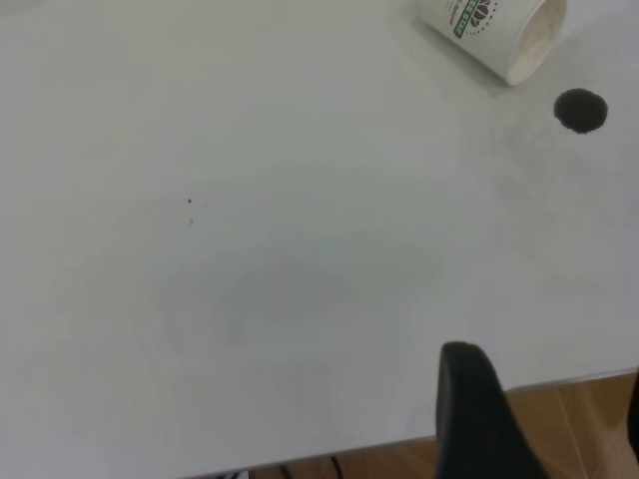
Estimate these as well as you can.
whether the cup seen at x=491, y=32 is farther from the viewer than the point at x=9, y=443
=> yes
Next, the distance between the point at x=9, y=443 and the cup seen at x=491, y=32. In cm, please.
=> about 52.5 cm
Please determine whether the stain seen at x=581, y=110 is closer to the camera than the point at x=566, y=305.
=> no
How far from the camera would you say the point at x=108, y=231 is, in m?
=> about 0.548 m
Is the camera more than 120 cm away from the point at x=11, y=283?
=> no
